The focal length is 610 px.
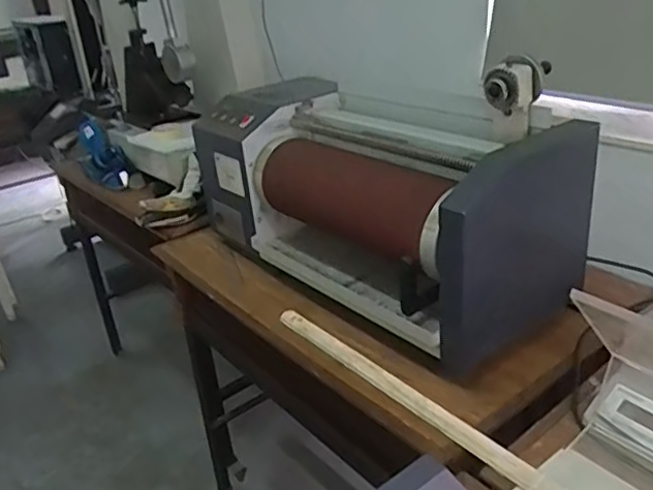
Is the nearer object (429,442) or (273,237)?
(429,442)

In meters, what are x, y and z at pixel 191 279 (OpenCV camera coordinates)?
(-0.287, 0.074, 1.307)

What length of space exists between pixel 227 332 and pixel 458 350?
90.0 cm

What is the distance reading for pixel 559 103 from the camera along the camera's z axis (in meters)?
1.594

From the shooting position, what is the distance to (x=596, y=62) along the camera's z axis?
1.517m

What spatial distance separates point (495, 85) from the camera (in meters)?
0.892

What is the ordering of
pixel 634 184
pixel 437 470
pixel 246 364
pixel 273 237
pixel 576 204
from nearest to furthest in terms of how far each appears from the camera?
pixel 437 470 < pixel 576 204 < pixel 273 237 < pixel 634 184 < pixel 246 364

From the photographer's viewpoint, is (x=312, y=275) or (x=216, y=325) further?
(x=216, y=325)

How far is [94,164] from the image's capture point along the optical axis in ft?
6.596

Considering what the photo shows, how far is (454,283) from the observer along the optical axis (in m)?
0.835

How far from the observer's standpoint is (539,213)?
899 millimetres

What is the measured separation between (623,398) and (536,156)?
0.341 m

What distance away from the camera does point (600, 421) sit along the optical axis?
769 mm

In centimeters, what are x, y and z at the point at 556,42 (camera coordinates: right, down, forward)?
(58.5, -51.4, 156.3)

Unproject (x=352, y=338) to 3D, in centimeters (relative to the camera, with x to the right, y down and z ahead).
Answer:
(4.5, 16.0, 105.5)

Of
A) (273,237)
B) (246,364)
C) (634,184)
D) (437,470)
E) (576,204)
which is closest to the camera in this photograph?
(437,470)

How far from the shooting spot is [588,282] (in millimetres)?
1123

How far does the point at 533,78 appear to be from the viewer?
0.890m

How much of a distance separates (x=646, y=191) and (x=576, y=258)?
2.171 feet

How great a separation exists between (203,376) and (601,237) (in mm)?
1125

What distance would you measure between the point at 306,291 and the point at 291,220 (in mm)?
194

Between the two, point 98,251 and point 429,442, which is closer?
point 429,442

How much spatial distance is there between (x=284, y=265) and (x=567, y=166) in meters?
0.546
